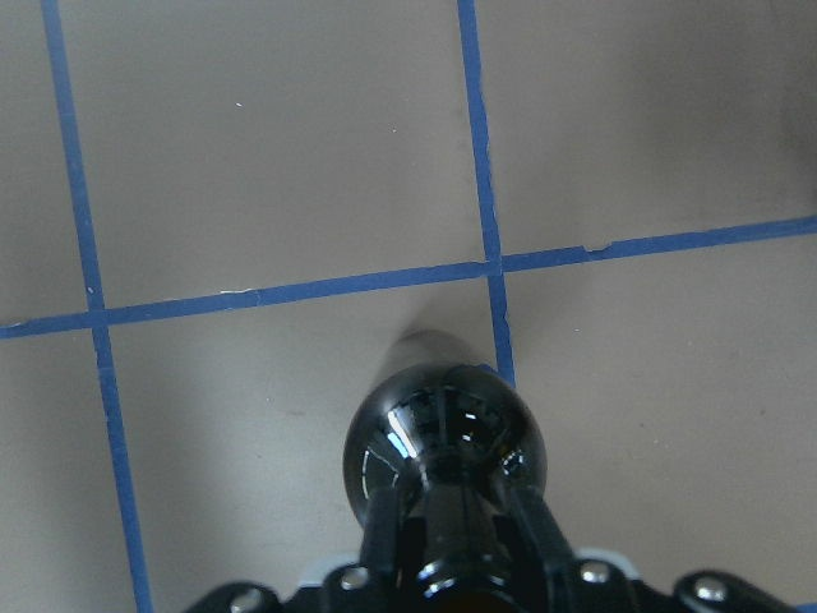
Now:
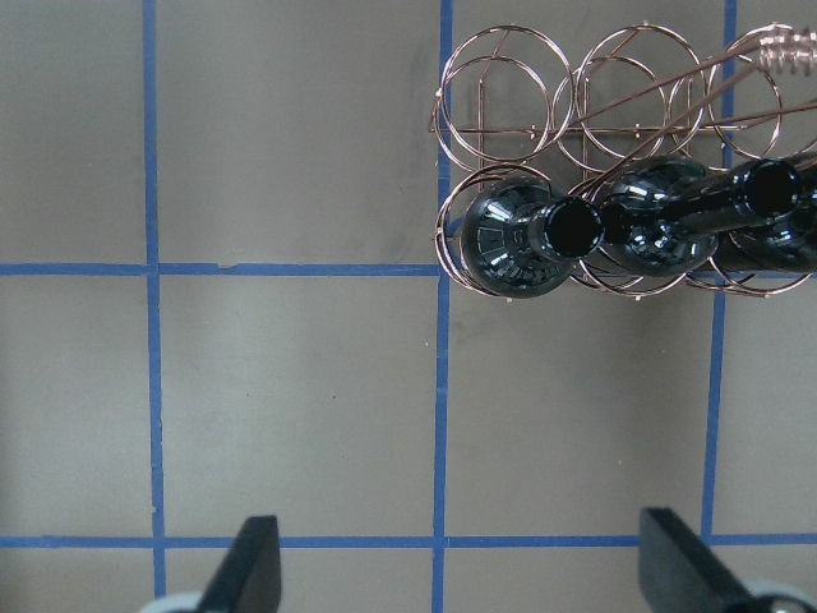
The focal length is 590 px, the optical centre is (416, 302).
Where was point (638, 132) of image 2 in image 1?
out of view
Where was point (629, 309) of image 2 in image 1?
out of view
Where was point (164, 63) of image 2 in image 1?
out of view
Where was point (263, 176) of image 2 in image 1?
[637, 116]
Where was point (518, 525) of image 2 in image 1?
out of view
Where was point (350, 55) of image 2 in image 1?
out of view
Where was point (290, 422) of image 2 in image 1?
[704, 455]
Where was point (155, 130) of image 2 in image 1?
[480, 73]
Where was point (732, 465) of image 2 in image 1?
out of view
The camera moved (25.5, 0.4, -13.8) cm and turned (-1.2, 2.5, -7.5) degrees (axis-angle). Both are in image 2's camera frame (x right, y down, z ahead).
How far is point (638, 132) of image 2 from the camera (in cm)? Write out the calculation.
In image 1: out of view, so can't triangulate
Depth by eye ≈ 48.8 cm
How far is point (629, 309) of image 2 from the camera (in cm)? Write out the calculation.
In image 1: out of view, so can't triangulate
Depth by eye ≈ 50.3 cm
